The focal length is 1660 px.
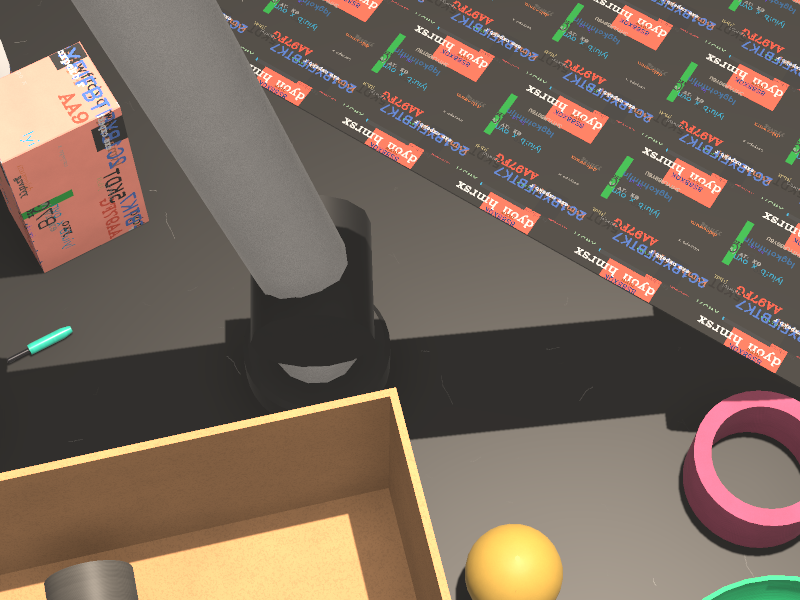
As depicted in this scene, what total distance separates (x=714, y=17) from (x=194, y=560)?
1.398 m

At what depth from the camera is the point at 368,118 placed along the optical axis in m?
2.216

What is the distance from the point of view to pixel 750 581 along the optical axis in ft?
3.563

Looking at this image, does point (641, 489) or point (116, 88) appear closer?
point (641, 489)

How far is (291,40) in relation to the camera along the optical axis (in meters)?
2.271

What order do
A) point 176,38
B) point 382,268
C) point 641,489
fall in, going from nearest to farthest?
point 176,38, point 641,489, point 382,268

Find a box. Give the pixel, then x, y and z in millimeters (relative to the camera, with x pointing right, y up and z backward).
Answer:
[66,158], at (-232, 99, -1155)

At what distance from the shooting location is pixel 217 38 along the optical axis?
84.4 cm

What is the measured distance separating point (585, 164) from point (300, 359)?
1137mm

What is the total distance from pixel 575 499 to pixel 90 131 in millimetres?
429

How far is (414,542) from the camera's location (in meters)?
1.078

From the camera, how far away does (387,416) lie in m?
1.065

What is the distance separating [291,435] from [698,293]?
1.146m

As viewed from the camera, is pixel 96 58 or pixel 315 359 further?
pixel 96 58

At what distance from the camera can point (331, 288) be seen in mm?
1068

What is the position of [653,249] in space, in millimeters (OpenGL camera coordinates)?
(326, 65, -2133)

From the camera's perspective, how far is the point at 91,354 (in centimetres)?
123.3

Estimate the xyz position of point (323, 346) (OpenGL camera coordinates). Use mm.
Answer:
(-51, -31, -1100)
